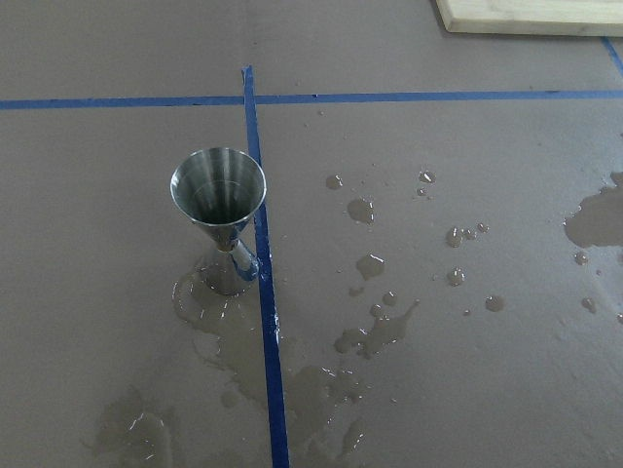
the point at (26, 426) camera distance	27 cm
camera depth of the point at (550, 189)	40 cm
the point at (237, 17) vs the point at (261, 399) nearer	the point at (261, 399)
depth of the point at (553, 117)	44 cm
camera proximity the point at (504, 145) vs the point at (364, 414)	the point at (364, 414)
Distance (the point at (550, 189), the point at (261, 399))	30 cm
